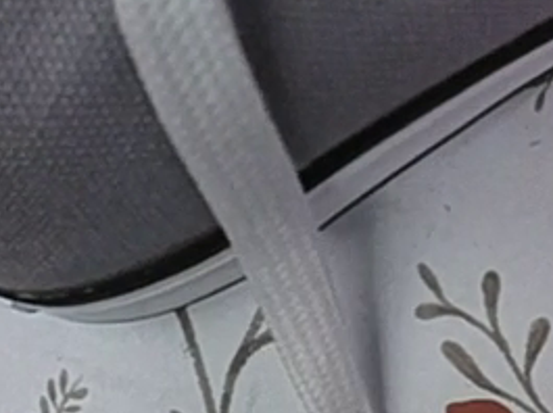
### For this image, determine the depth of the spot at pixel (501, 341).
101 mm.

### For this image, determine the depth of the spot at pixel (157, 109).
62 mm.

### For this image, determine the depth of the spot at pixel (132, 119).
64 mm.

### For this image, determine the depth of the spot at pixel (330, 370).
96 mm.

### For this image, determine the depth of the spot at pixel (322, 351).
93 mm.

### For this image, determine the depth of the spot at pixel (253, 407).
105 mm.

